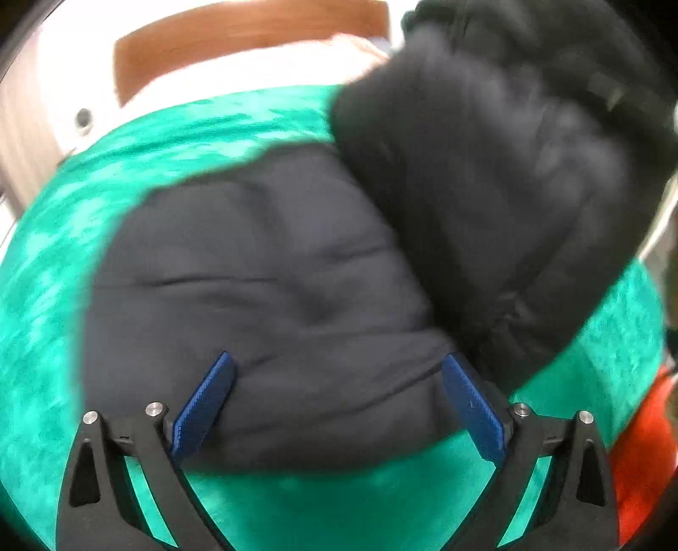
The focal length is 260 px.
Operator: what is distance of the surface at <179, 154> to the camera
Give it in cm. Roughly is fine. Format: JSON
Robot: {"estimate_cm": 40}
Operator: For the surface at <176, 127> and the surface at <237, 371>, whose distance to the camera is larger? Format: JSON
Robot: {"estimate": "surface at <176, 127>"}
Operator: Find out if the surface at <341, 59> is farther than 200 cm from the camera
Format: JSON
Robot: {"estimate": false}
Operator: How far into the scene is the surface at <176, 109>, counting from the camera? Give it in cm. Roughly is fine. Format: JSON
Robot: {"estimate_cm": 61}
Operator: Which of the surface at <138, 123> and the surface at <396, 474> is at the front, depth-wise? Format: JSON
Robot: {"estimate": "surface at <396, 474>"}
